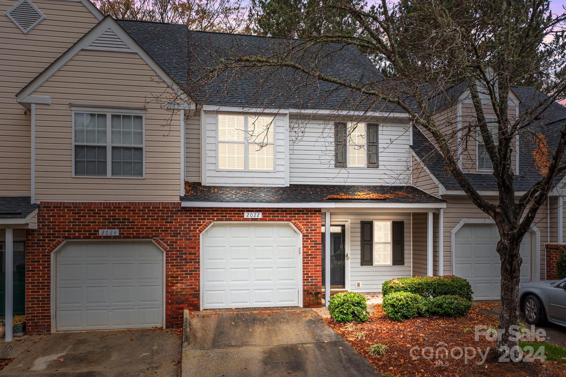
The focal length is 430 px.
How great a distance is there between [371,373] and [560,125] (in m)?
12.2

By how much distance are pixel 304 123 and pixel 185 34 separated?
5.38 metres

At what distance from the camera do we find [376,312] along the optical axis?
10.7 meters

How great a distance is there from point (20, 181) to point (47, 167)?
1.20 metres

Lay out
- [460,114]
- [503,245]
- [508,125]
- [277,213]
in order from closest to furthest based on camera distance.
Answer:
[503,245] → [508,125] → [277,213] → [460,114]

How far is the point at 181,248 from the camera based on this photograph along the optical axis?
1052cm

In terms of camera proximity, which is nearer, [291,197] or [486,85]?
[486,85]

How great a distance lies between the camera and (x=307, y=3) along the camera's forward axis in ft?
53.8

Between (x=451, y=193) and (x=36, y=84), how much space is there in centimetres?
1097

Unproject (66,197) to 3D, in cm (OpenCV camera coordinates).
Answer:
(-508, 20, 1001)

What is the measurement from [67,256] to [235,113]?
5.50 meters

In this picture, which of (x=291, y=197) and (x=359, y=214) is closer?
(x=291, y=197)

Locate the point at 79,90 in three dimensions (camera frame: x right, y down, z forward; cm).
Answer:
(-483, -233, 1014)

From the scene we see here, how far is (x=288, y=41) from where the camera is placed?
1207cm

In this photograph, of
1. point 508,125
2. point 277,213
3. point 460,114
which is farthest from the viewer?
point 460,114

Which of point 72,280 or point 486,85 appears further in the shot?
point 72,280

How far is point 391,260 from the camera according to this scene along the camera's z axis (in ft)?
45.3

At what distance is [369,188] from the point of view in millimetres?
12664

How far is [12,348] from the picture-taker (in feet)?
29.2

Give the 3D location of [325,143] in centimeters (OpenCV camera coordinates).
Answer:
(130, -137, 1291)

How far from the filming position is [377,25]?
920cm

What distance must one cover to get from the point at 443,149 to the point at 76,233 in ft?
27.1

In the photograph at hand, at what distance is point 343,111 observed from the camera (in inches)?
494
